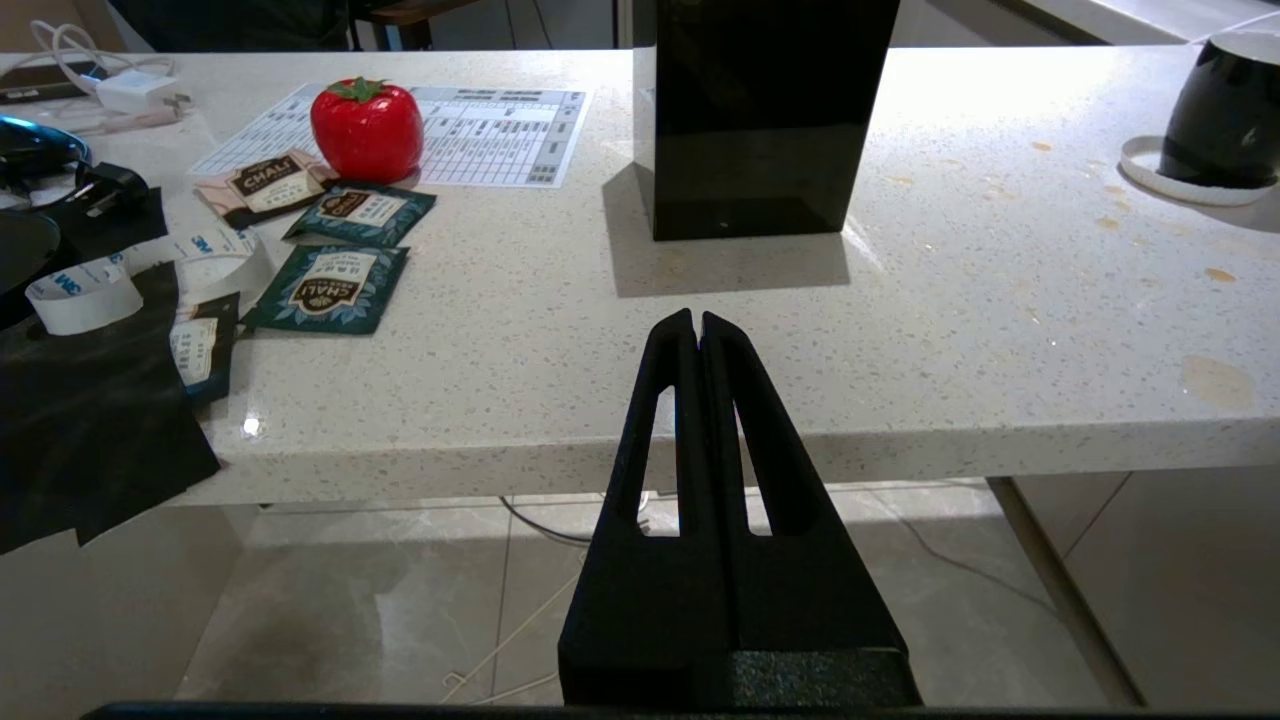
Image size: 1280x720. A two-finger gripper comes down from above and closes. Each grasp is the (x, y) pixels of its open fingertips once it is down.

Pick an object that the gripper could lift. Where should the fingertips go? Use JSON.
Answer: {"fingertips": [[12, 305], [161, 274]]}

